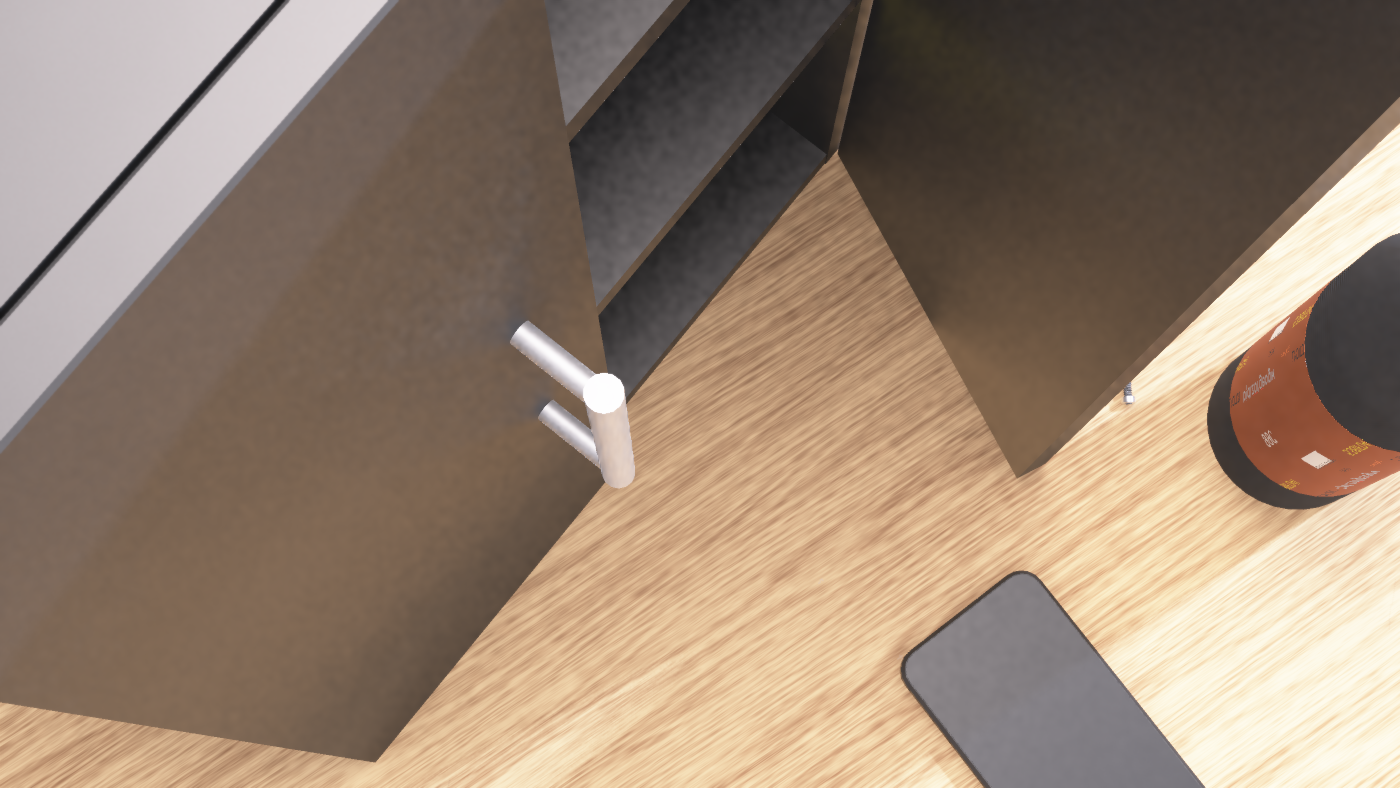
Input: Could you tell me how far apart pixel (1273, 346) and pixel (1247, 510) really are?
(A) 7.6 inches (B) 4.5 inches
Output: (B) 4.5 inches
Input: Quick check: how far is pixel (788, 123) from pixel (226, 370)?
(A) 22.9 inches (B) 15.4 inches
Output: (A) 22.9 inches
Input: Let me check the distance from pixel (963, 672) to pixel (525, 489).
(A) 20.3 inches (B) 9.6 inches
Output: (B) 9.6 inches
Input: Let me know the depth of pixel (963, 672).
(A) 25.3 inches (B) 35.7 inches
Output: (B) 35.7 inches
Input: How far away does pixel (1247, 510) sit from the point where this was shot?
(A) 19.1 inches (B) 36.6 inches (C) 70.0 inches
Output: (B) 36.6 inches
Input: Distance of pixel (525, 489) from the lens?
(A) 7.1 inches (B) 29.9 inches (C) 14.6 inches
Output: (B) 29.9 inches
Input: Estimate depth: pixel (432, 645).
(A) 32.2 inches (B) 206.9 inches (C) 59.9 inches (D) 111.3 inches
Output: (A) 32.2 inches
